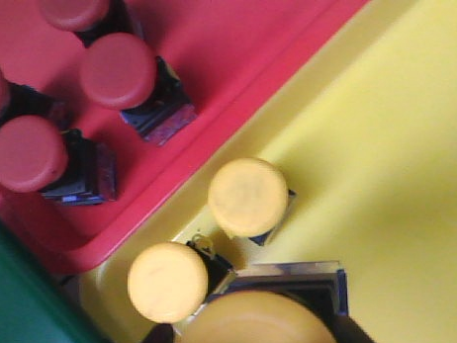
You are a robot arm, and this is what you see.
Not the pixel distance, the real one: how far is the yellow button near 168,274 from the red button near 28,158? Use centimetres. 9.1
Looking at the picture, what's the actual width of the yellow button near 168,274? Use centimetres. 3.8
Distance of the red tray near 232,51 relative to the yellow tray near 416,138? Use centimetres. 12.6
